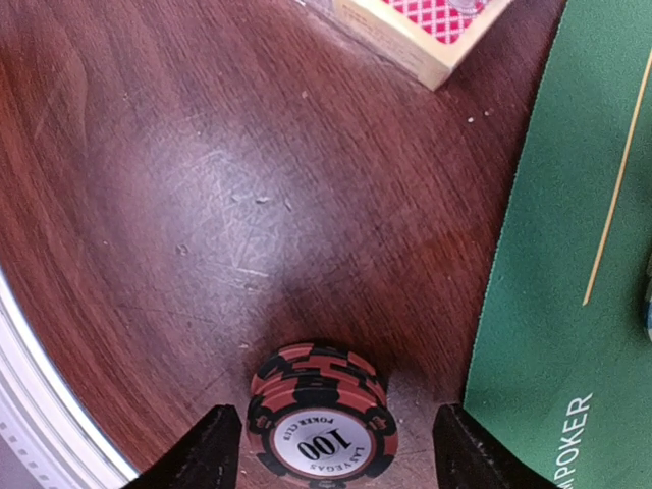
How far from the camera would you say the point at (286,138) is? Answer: 0.088 meters.
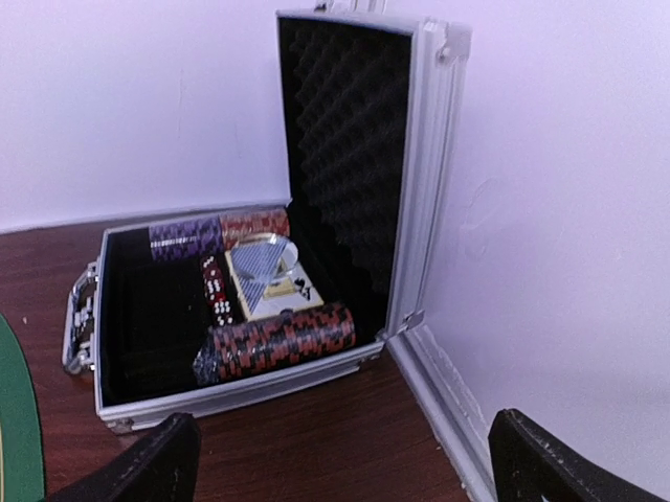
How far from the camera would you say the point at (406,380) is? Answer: 0.270 meters.
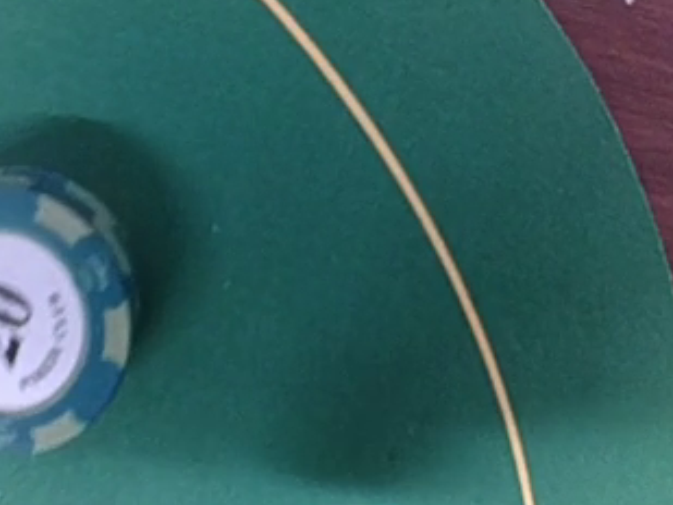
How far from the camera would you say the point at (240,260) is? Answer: 0.117 meters.
